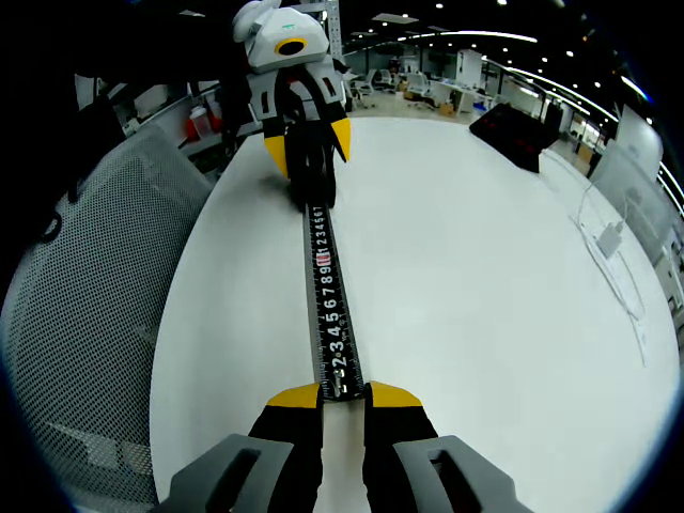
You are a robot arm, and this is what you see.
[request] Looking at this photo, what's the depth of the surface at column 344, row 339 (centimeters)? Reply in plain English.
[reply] It's about 13.3 cm away.
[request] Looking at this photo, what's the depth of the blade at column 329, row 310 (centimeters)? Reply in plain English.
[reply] It's about 14.8 cm away.
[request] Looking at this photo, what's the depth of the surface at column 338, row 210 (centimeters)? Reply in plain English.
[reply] It's about 23.0 cm away.
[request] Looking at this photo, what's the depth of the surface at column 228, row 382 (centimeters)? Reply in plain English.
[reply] It's about 12.7 cm away.
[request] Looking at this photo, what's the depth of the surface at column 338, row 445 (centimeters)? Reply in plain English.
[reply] It's about 10.3 cm away.
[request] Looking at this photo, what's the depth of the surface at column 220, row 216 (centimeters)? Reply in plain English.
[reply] It's about 24.0 cm away.
